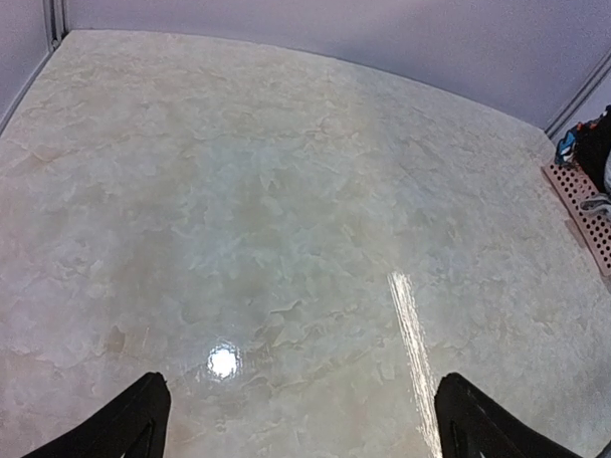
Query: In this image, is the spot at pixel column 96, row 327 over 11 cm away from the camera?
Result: Yep
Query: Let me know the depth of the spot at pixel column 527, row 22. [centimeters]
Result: It's about 51.4 cm away.
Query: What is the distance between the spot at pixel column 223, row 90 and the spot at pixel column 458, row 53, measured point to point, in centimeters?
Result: That's roughly 48.4 cm.
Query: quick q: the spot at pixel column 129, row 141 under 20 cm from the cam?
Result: Nope
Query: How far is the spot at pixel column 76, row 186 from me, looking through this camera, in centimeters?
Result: Maybe 26.8 cm.
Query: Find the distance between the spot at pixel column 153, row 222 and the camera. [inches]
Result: I'd say 10.9 in.
